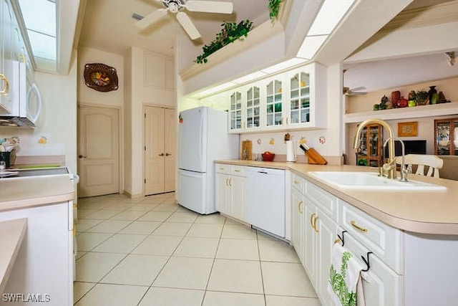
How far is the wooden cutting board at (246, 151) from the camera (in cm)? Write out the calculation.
Opposite edges: (246, 140), (245, 160)
Real size ≈ 34.0 cm
Size in the image = √((246 − 245)² + (160 − 140)²) = 20 px
Focal length ≈ 210 px
Depth = focal length × real size / size in the image = 210 × 34.0 / 20 = 357.0 cm
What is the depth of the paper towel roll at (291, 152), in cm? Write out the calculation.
Opposite edges: (290, 140), (291, 162)
Real size ≈ 30.2 cm
Size in the image = √((291 − 290)² + (162 − 140)²) = 22 px
Depth = focal length × real size / size in the image = 210 × 30.2 / 22 = 288.3 cm
